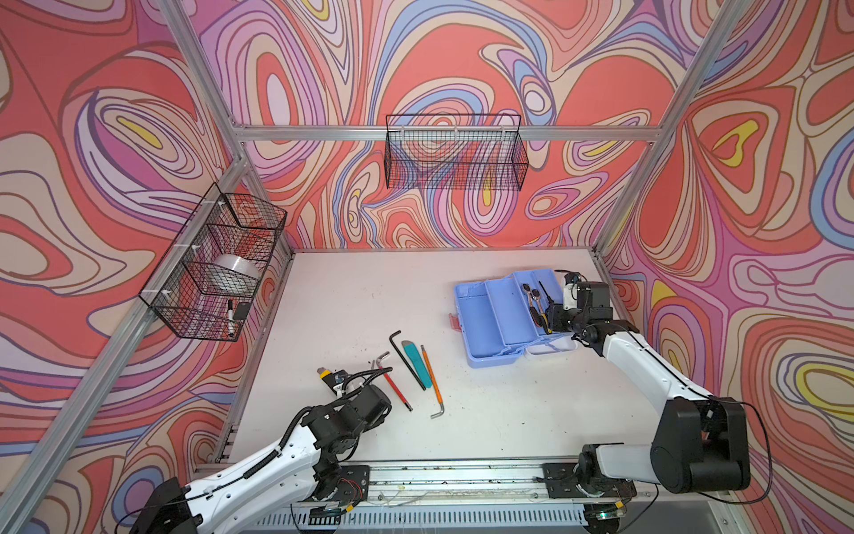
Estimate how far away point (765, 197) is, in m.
0.662
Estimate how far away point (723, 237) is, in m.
0.746
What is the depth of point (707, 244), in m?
0.788
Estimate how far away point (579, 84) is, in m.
0.858
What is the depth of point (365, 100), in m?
0.880
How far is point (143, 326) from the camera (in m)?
0.606
